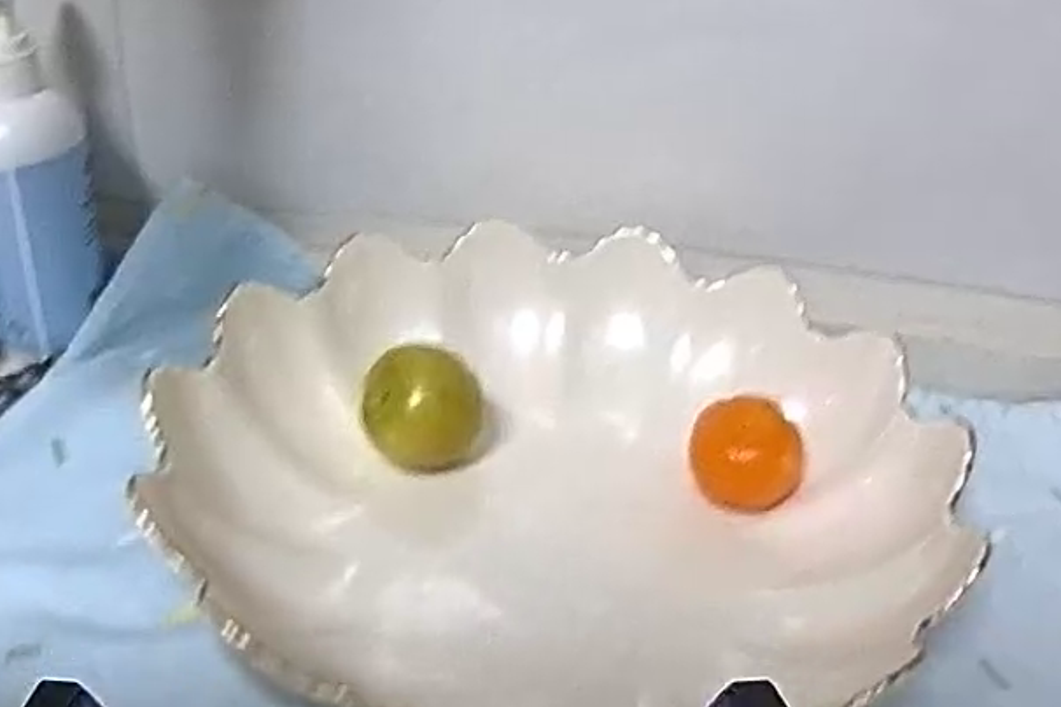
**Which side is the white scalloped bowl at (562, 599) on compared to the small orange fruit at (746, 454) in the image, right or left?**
Left.

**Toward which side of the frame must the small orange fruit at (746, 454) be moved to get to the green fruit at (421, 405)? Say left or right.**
Left.

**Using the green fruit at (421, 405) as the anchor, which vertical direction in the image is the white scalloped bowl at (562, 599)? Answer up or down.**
Down.

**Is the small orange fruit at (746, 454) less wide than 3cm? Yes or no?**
No.

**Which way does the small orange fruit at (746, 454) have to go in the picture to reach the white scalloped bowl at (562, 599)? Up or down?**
Down.

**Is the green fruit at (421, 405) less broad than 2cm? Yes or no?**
No.

